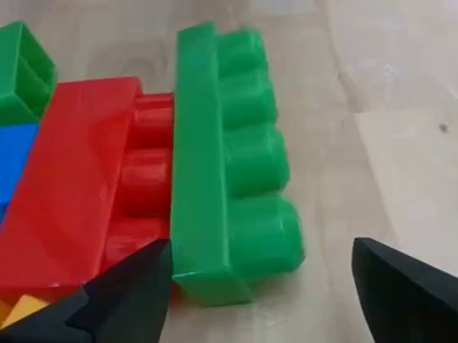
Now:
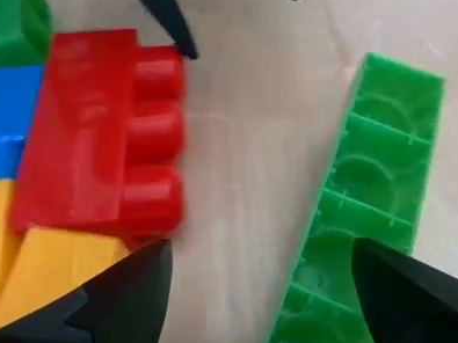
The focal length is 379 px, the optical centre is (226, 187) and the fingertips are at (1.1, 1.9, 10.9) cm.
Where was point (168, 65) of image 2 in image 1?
[167, 112]
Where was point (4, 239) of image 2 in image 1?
out of view
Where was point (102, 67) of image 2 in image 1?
[99, 115]
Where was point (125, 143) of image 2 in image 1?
[114, 196]
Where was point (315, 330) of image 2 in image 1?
out of view
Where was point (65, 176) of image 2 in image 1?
[45, 236]
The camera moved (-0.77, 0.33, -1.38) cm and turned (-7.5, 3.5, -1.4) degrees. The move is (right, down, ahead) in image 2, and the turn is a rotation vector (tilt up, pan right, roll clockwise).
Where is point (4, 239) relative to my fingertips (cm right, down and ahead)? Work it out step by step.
Same point in image 1: out of view, so can't triangulate
Estimated depth ≈ 11.4 cm
Right of the camera = (x − centre x) × depth ÷ focal length = (4 − 226) × 11.4 ÷ 379 = -6.7 cm
Down from the camera = (y − centre y) × depth ÷ focal length = (239 − 187) × 11.4 ÷ 379 = 1.6 cm
Offset = (right, down, depth) − fingertips = (-6.7, 1.6, 11.4) − (1.1, 1.9, 10.9) = (-7.8, -0.3, 0.5) cm
Between the fingers? no
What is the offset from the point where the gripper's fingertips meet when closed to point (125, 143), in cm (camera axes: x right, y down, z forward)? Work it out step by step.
Same point in image 1: (114, 196)
Lens distortion: small
Without the rotation = (114, 196) rotated by (7.5, -3.5, 1.4) degrees = (88, 143)
Shift in x = 88 − 125 = -37 px
Pixels from centre = 88 − 226 = -138 px
Depth = (focal length × move right − pixels from centre × move ahead) ÷ shift = (379 × (-0.77) − (-138) × (-1.38)) ÷ (-37) = (-291.83 − 190.44) ÷ (-37) = -482.27 ÷ (-37) = 13.0 cm
Right of the camera = (x − centre x) × depth ÷ focal length = (125 − 226) × 13.0 ÷ 379 = -3.5 cm
Down from the camera = (y − centre y) × depth ÷ focal length = (143 − 187) × 13.0 ÷ 379 = -1.5 cm
Offset = (right, down, depth) − fingertips = (-3.5, -1.5, 13.0) − (1.1, 1.9, 10.9) = (-4.6, -3.4, 2.1) cm
Between the fingers? no
